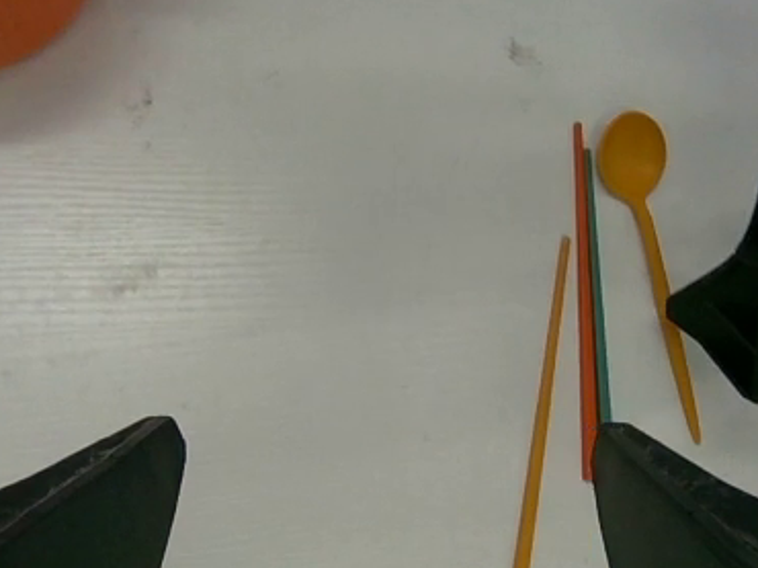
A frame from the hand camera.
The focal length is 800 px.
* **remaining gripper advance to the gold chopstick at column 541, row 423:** 140 mm
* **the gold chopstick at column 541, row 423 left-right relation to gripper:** right
